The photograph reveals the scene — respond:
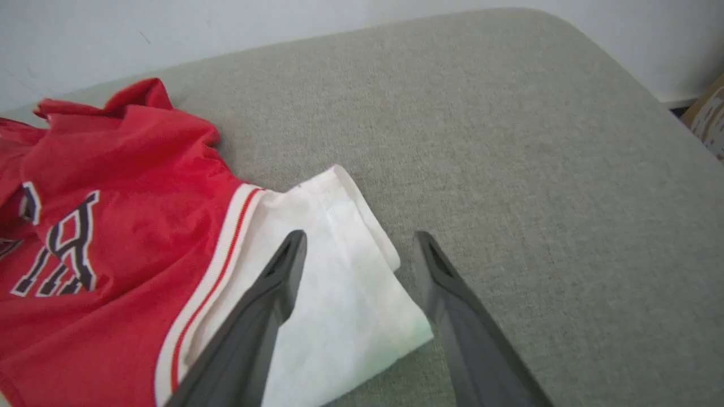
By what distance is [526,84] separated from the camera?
22.6cm

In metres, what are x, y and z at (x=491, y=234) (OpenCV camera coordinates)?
(0.072, 0.018, 0.153)

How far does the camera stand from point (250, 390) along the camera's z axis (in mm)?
61

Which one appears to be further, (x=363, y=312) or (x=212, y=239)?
(x=212, y=239)

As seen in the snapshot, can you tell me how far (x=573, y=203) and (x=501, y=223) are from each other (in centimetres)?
4.7

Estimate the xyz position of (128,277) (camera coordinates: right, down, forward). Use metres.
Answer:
(-0.123, 0.040, 0.147)

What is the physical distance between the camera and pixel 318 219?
153 millimetres

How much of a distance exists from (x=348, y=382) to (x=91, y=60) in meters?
0.620

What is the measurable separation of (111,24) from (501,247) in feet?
1.923

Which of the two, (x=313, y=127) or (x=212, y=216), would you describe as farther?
(x=313, y=127)

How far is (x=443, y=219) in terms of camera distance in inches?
6.29

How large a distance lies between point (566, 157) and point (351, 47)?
0.736 feet

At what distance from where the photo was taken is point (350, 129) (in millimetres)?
207

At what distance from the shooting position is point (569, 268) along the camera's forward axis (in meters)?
0.141

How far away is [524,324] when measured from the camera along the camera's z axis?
129 millimetres

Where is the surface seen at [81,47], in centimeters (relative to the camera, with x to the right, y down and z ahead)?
(-43.9, -24.5, 41.8)

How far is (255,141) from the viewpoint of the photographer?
21.0 centimetres

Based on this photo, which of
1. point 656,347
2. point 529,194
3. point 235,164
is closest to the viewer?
point 656,347

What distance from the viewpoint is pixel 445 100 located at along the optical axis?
0.218 m

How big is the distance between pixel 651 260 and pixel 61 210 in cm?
34.9

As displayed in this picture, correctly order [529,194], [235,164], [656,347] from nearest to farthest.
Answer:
[656,347] < [529,194] < [235,164]

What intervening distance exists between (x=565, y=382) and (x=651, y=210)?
0.115 meters

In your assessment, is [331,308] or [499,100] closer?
[331,308]
